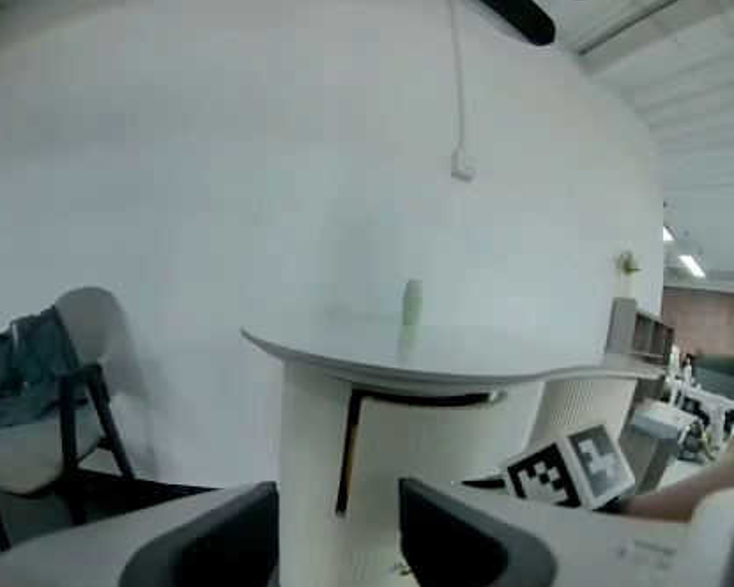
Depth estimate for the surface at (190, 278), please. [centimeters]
69.5 cm
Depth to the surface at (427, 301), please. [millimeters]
904 mm
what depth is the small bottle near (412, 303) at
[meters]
0.752 m
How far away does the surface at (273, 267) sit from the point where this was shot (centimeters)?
76.5 cm
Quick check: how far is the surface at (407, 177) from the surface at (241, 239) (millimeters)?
568 mm
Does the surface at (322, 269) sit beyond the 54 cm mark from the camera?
Yes
